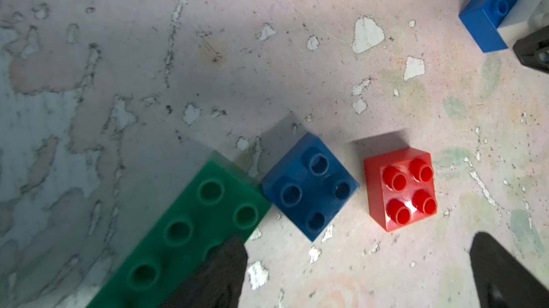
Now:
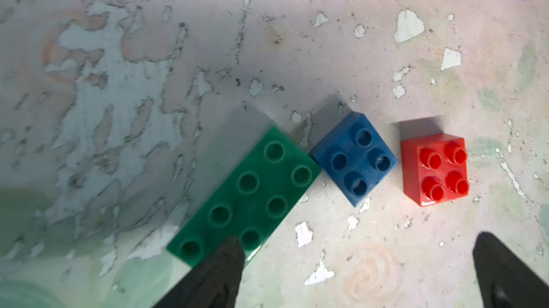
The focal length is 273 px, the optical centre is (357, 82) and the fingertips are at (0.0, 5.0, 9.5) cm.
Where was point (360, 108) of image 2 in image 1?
[317, 128]
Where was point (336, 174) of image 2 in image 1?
[288, 208]
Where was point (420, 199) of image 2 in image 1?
[385, 223]
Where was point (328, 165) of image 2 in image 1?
[278, 200]
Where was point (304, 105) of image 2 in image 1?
[252, 129]
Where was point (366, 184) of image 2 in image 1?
[323, 216]
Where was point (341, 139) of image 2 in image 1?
[293, 168]
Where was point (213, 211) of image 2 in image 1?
[135, 271]
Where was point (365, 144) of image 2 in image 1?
[320, 171]
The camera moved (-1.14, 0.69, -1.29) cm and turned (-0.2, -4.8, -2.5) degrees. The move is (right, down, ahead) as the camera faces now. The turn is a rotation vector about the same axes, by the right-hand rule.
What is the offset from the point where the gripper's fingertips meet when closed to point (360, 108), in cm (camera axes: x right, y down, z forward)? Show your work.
Same point in image 1: (317, 128)
Lens distortion: small
With the camera's turn undone = (317, 128) rotated by (0.2, 4.8, 2.5) degrees = (338, 125)
Parallax in x = 338 - 360 = -22 px
Pixels from centre = 338 - 357 = -19 px
Depth = (focal length × move right - pixels from centre × move ahead) / parallax = (273 × (-1.14) - (-19) × (-1.29)) / (-22) = (-311.22 - 24.51) / (-22) = -335.73 / (-22) = 15.3 cm
Right of the camera = (x - centre x) × depth / focal length = (360 - 357) × 15.3 / 273 = 0.2 cm
Down from the camera = (y - centre y) × depth / focal length = (108 - 82) × 15.3 / 273 = 1.5 cm
Offset = (right, down, depth) - fingertips = (0.2, 1.5, 15.3) - (0.0, 5.0, 9.5) = (0.2, -3.5, 5.8) cm
Between the fingers? no
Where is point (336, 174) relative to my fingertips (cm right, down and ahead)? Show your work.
Same point in image 1: (288, 208)
Lens distortion: small
With the camera's turn undone = (288, 208) rotated by (0.2, 4.8, 2.5) degrees = (307, 202)
Parallax in x = 307 - 336 = -29 px
Pixels from centre = 307 - 357 = -50 px
Depth = (focal length × move right - pixels from centre × move ahead) / parallax = (273 × (-1.14) - (-50) × (-1.29)) / (-29) = (-311.22 - 64.5) / (-29) = -375.72 / (-29) = 13.0 cm
Right of the camera ≈ -1.0 cm
Down from the camera ≈ 4.1 cm
Offset = (right, down, depth) - fingertips = (-1.0, 4.1, 13.0) - (0.0, 5.0, 9.5) = (-1.0, -0.9, 3.5) cm
Between the fingers? no
